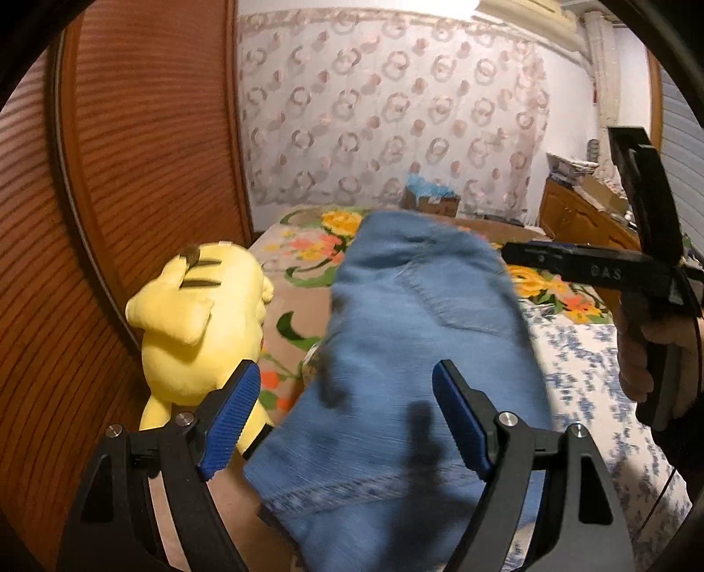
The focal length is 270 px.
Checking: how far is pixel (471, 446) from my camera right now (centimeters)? 6.8 centimeters.
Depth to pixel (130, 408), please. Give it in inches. 16.2 inches.
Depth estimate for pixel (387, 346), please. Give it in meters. 0.137 meters.
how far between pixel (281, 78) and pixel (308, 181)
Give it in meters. 0.789 meters.
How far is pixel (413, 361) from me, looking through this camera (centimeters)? 12.8 centimeters.
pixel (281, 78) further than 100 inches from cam No.
